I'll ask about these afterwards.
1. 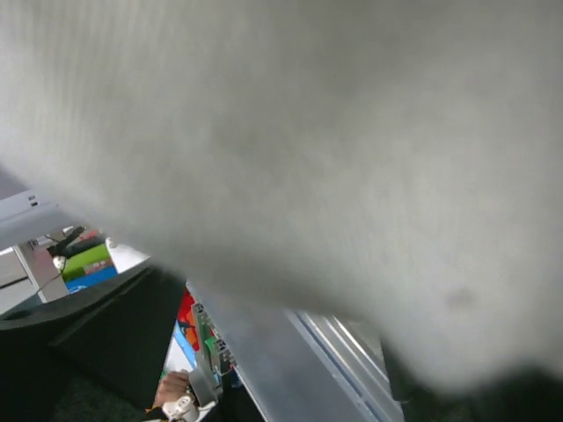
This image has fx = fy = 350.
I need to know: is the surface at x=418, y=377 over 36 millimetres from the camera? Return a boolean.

true

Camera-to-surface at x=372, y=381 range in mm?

323 millimetres

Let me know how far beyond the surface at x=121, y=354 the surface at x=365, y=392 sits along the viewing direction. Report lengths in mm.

254 millimetres

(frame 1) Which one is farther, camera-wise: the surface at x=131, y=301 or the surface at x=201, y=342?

the surface at x=201, y=342

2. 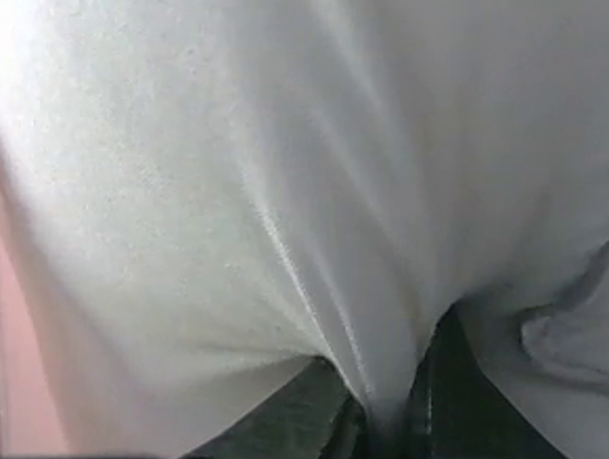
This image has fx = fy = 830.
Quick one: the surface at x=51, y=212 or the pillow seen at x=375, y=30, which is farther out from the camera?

the surface at x=51, y=212

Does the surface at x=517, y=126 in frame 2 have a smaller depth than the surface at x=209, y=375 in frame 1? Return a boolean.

true

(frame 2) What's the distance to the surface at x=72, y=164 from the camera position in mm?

147 millimetres

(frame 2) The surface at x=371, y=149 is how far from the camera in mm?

120 millimetres

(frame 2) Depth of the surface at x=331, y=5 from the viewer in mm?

118 millimetres

